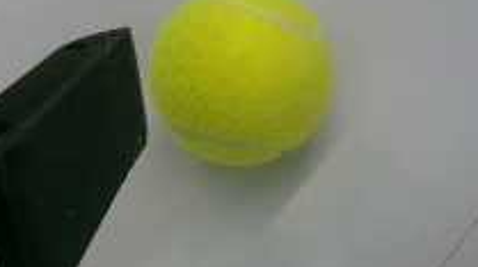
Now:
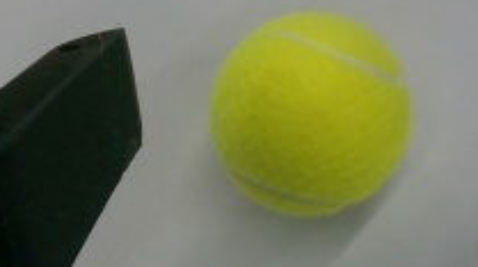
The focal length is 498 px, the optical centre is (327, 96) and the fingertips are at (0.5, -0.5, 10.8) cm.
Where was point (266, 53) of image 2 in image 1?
[194, 10]
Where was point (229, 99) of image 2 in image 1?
[161, 53]
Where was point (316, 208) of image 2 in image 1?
[247, 154]
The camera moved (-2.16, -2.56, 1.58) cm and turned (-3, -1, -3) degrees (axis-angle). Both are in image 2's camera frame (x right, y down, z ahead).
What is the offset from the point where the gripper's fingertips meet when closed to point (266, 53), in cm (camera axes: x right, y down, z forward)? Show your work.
In image 1: (194, 10)
Lens distortion: small
Without the rotation = (194, 10) rotated by (3, 1, 3) degrees = (207, -23)
Shift in y = -23 - 53 = -76 px
Pixels from centre = -23 - 96 = -119 px
Depth = (focal length * move down - pixels from centre * move ahead) / shift = (498 * (-2.56) - (-119) * 1.58) / (-76) = (-1274.88 - (-188.02)) / (-76) = -1086.86 / (-76) = 14.3 cm
Right of the camera = (x - centre x) * depth / focal length = (266 - 327) * 14.3 / 498 = -1.8 cm
Down from the camera = (y - centre y) * depth / focal length = (53 - 96) * 14.3 / 498 = -1.2 cm
Offset = (right, down, depth) - fingertips = (-1.8, -1.2, 14.3) - (0.5, -0.5, 10.8) = (-2.3, -0.7, 3.5) cm
Would closing now pinch that exact spot? no
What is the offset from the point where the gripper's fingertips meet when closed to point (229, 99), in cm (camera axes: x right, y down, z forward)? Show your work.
In image 1: (161, 53)
Lens distortion: small
Without the rotation = (161, 53) rotated by (3, 1, 3) degrees = (173, 18)
Shift in y = 18 - 99 = -81 px
Pixels from centre = 18 - 96 = -78 px
Depth = (focal length * move down - pixels from centre * move ahead) / shift = (498 * (-2.56) - (-78) * 1.58) / (-81) = (-1274.88 - (-123.24)) / (-81) = -1151.64 / (-81) = 14.2 cm
Right of the camera = (x - centre x) * depth / focal length = (229 - 327) * 14.2 / 498 = -2.8 cm
Down from the camera = (y - centre y) * depth / focal length = (99 - 96) * 14.2 / 498 = 0.1 cm
Offset = (right, down, depth) - fingertips = (-2.8, 0.1, 14.2) - (0.5, -0.5, 10.8) = (-3.3, 0.6, 3.4) cm
Would closing now pinch that exact spot? no
